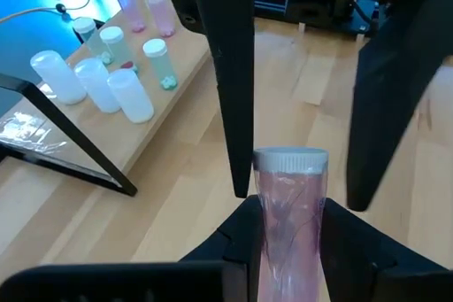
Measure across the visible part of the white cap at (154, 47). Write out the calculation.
True size ≈ 2.6 cm
Edge pixels: (144, 51), (165, 44)
Size in pixels = √((165 − 144)² + (51 − 44)²) = 22 px
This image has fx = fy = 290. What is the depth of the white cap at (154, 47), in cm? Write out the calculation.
Distance = focal length × true size ÷ size in pixels = 290 × 2.6 ÷ 22 = 34.3 cm
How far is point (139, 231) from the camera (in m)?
0.328
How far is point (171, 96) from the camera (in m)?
0.382
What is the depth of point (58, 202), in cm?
35.0
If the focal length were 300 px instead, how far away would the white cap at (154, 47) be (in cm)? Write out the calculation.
Distance = focal length × true size ÷ size in pixels = 300 × 2.6 ÷ 22 = 35.5 cm
